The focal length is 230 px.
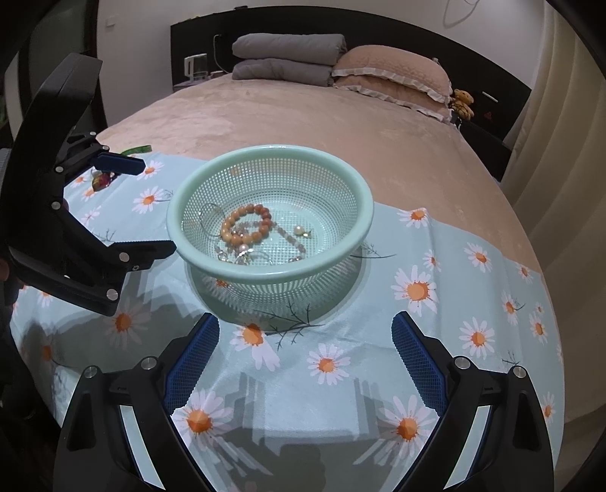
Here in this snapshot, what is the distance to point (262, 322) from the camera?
209 mm

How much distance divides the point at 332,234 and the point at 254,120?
0.440 metres

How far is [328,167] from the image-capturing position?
26.5 centimetres

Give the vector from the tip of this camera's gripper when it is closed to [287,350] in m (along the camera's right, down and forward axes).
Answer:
(-0.014, 0.051, 0.066)

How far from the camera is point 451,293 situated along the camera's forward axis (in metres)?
0.239

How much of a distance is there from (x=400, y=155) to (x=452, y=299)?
38.7cm

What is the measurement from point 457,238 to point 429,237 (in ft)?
0.215

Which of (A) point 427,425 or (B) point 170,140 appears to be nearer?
(A) point 427,425

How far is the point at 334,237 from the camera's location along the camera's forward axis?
0.267m

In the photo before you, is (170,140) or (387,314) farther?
(170,140)

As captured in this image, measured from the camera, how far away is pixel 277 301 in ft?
0.738

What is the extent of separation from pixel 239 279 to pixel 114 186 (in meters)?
0.383

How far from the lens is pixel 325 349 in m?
0.198

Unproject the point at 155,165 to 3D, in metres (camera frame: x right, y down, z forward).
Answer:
(-0.285, -0.170, 0.365)

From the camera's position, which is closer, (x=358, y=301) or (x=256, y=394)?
(x=256, y=394)

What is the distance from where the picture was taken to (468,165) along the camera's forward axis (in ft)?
1.869

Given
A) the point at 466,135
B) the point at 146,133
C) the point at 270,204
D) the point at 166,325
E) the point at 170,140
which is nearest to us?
the point at 166,325

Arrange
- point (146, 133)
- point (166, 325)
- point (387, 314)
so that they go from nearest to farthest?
point (166, 325) < point (387, 314) < point (146, 133)

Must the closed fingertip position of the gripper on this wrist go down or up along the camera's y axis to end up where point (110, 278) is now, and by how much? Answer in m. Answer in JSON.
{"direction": "up", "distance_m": 0.022}

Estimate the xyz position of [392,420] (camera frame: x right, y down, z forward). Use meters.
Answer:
(0.079, 0.146, 0.152)

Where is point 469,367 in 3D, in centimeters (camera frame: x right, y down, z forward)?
(6.1, 4.2, 6.0)

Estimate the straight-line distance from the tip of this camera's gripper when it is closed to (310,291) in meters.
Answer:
0.105

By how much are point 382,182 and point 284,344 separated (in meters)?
0.325

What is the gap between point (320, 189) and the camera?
0.282m

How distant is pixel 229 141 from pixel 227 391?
1.488 feet

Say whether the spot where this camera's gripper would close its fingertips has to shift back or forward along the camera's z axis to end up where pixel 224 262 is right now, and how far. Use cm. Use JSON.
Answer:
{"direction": "forward", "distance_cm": 3.1}

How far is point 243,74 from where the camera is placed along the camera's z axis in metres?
1.032
